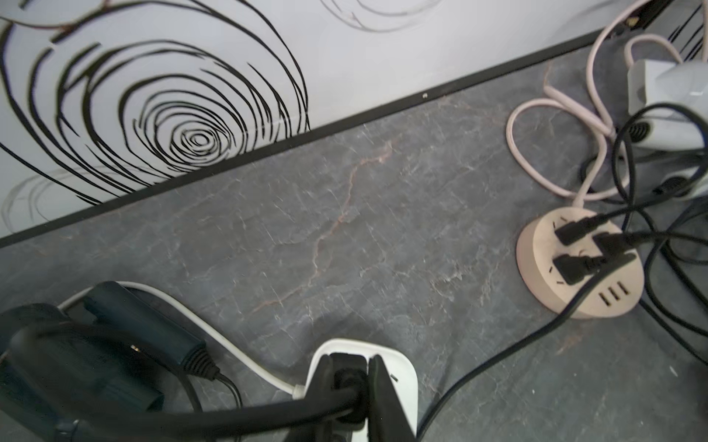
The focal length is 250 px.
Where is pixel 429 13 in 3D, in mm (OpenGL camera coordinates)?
(96, 241, -303)

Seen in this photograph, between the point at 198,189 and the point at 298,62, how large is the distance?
7.58 inches

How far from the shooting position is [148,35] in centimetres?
22.3

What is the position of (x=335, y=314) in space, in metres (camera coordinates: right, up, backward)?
(-0.017, -0.091, -0.264)

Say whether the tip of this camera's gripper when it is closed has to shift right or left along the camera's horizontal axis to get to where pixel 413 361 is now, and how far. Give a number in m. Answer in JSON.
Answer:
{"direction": "right", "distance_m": 0.062}

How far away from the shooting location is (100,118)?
0.262 metres

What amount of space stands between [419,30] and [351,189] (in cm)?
21.0

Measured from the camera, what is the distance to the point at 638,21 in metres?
0.439

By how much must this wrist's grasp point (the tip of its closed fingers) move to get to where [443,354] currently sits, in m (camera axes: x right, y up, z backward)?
(0.093, -0.074, -0.156)

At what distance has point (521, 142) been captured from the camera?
340mm

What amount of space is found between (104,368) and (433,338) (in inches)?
11.53

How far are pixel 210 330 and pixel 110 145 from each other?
233 millimetres

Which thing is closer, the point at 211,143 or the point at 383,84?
the point at 211,143

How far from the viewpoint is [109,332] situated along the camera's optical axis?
9.05 inches

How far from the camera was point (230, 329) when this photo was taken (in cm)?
25.9

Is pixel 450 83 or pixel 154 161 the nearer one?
pixel 154 161

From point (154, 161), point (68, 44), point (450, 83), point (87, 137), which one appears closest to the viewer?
point (68, 44)

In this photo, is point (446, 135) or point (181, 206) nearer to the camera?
point (181, 206)

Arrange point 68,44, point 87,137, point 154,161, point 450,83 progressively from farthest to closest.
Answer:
point 450,83 > point 154,161 > point 87,137 > point 68,44

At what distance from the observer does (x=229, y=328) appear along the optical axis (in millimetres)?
259

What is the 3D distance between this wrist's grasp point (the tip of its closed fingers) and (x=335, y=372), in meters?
0.011

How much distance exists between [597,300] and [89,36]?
0.512m

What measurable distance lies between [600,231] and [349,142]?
0.986ft

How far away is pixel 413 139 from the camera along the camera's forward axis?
13.48 inches

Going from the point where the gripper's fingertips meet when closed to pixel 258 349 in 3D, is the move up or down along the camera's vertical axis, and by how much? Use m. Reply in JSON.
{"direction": "down", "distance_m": 0.070}

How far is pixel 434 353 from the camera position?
25.2cm

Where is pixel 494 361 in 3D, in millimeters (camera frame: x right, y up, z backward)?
(140, -126, -241)
